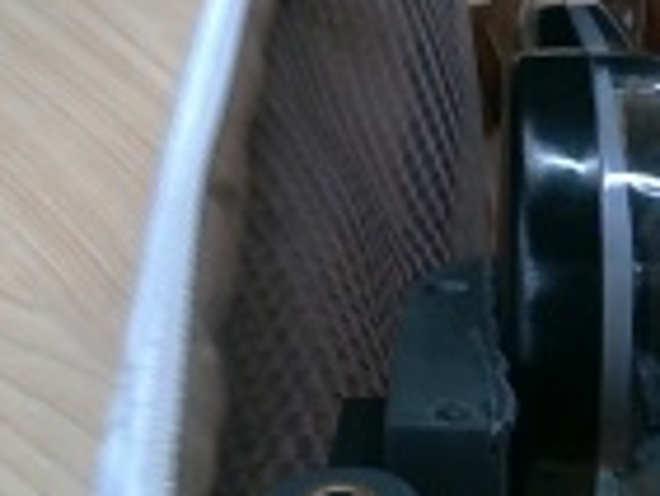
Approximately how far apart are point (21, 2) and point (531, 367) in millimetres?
325

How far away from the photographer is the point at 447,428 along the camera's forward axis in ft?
0.243

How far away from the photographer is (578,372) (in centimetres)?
8.2

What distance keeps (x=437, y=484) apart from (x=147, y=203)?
22.6 centimetres

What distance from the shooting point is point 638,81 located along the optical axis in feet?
0.295

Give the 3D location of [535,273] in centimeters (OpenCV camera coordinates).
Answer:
(1.7, 0.2, 8.3)

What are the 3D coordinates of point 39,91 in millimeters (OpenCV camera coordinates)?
(-87, -48, 334)

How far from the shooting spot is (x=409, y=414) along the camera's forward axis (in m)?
0.076

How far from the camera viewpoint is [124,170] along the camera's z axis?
0.993 feet

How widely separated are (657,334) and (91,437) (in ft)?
0.594

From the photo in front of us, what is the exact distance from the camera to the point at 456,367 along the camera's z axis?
0.083 metres

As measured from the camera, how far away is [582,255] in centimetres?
8.2

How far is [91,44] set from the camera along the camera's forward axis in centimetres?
34.9
